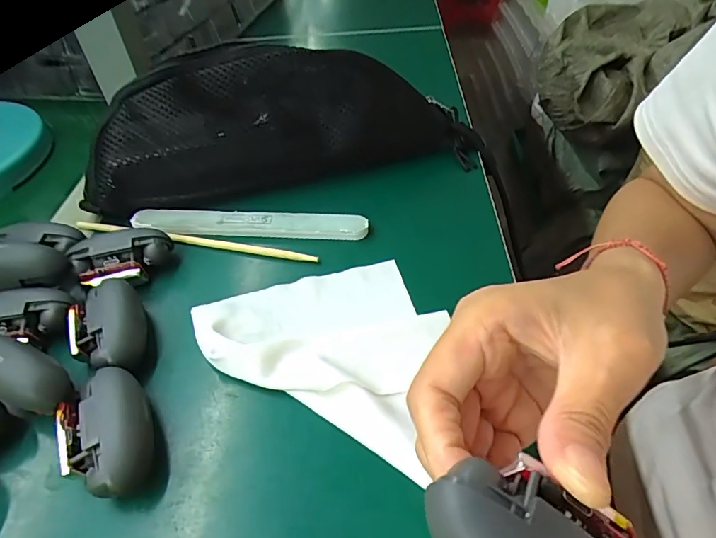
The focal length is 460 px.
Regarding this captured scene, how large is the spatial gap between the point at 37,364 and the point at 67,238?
116 millimetres

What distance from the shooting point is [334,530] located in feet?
0.65

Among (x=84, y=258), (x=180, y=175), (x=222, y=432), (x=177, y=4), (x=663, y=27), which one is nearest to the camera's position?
(x=222, y=432)

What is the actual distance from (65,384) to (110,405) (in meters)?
0.03

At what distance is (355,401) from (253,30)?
1.923 feet

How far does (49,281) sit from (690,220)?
41.0 cm

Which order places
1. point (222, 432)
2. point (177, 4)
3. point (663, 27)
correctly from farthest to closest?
point (663, 27)
point (177, 4)
point (222, 432)

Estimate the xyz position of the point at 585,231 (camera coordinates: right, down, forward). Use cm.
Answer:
(58.2, -9.5, 118.0)

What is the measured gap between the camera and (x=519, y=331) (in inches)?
6.64

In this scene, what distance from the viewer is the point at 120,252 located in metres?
0.30

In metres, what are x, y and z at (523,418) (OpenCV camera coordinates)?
(0.068, 0.061, 0.190)

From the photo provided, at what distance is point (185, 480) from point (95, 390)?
0.06m

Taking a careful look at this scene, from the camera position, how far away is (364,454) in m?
0.22

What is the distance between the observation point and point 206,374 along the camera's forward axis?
10.10 inches

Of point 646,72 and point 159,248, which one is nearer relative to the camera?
point 159,248

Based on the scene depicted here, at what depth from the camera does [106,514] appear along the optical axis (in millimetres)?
209

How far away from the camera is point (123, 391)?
22.8 cm

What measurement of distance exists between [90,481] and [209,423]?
0.06 meters

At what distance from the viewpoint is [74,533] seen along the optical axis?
7.99 inches

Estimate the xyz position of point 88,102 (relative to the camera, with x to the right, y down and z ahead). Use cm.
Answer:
(-29.8, -18.4, 51.1)

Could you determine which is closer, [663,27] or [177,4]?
[177,4]

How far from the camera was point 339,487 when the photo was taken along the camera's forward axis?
208 millimetres

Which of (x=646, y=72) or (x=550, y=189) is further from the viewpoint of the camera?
(x=550, y=189)
